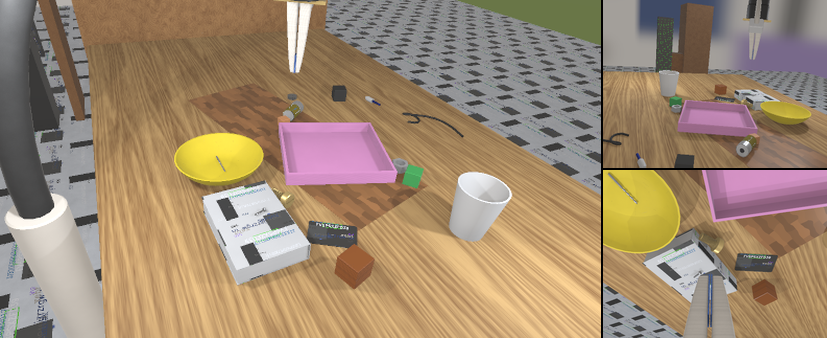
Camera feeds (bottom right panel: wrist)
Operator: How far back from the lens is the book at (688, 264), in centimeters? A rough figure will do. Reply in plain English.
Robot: It's about 39 cm away.
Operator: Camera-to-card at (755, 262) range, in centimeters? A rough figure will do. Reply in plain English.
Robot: Its depth is about 43 cm.
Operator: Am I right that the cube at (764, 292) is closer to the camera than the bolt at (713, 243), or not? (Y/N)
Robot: N.
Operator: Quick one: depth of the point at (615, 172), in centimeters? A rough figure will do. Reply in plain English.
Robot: About 30 cm from the camera.
